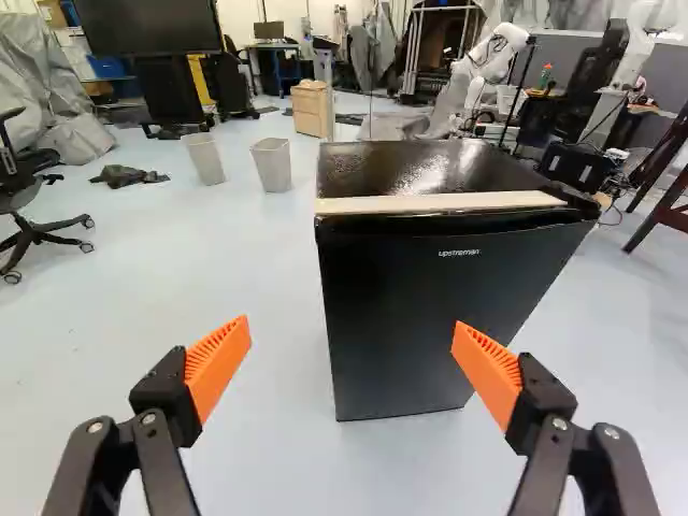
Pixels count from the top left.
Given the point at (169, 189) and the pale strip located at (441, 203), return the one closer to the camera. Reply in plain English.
the pale strip located at (441, 203)

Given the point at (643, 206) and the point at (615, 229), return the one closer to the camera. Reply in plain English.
the point at (615, 229)

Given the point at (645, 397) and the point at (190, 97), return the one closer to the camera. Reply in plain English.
the point at (645, 397)

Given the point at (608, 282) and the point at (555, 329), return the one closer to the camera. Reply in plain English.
the point at (555, 329)

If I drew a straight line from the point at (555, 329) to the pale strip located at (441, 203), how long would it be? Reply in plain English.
Looks like 1.16 meters.

